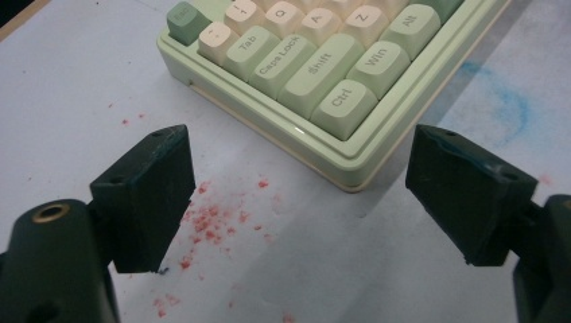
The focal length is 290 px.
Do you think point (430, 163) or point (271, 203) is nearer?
point (430, 163)

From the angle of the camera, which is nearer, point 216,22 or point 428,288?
point 428,288

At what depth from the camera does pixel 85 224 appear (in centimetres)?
6.4

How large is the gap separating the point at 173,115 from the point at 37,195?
0.10m

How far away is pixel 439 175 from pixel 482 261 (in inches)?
0.97

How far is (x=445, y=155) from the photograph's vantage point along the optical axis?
0.268 ft

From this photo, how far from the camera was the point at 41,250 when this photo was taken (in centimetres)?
5.7

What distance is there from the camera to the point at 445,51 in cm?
12.2

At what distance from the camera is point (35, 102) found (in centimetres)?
22.5

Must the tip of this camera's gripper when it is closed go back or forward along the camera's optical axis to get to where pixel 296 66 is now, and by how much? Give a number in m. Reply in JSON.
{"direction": "forward", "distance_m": 0.022}

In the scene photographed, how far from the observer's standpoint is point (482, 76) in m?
0.13

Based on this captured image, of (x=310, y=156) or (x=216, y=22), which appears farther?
(x=216, y=22)

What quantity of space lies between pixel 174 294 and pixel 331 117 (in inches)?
3.97

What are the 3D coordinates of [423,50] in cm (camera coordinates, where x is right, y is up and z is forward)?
(5.8, 4.7, 12.2)

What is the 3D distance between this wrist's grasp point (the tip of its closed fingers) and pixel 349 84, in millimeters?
34

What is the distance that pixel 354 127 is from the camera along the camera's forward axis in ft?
0.38

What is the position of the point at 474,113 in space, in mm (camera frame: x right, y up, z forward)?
(82, 21, 126)

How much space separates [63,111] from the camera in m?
0.21

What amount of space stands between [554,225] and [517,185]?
1.0 cm

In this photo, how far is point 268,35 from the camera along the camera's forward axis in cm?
13.8

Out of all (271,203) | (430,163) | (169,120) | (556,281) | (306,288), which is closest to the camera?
(556,281)

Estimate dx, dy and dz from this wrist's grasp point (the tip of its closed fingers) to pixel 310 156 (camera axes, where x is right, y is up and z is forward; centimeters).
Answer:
(0.6, -0.2, 1.7)

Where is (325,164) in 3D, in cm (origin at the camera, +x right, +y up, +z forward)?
(1.6, -0.1, 11.8)

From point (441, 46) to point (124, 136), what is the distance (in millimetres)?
178

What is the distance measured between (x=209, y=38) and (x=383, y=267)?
130 millimetres

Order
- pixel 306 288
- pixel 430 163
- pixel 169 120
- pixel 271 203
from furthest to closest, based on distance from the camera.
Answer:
pixel 169 120, pixel 271 203, pixel 306 288, pixel 430 163

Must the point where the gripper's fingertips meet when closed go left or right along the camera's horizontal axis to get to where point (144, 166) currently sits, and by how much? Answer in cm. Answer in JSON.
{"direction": "left", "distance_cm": 4.1}
